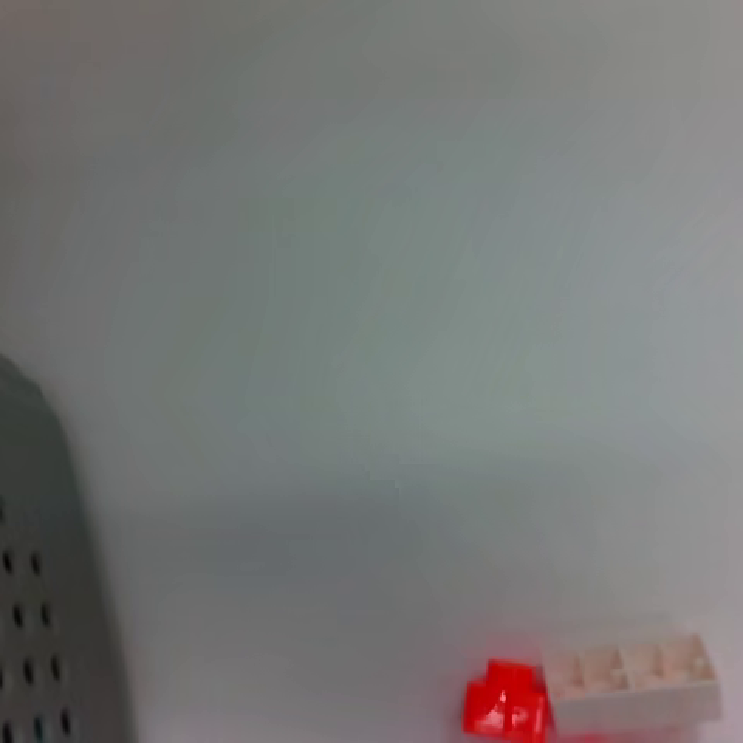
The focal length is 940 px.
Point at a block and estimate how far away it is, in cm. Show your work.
Pixel: (593, 695)
Endpoints: (550, 698), (715, 674)
Apparent size = √((715 - 550)² + (698 - 674)²) = 167 px
Actual size ≈ 3.0 cm
Depth = focal length · actual size / apparent size = 940 · 3.0 / 167 = 16.9 cm
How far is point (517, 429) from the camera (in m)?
0.207
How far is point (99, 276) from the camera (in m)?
0.237
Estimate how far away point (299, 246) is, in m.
0.227
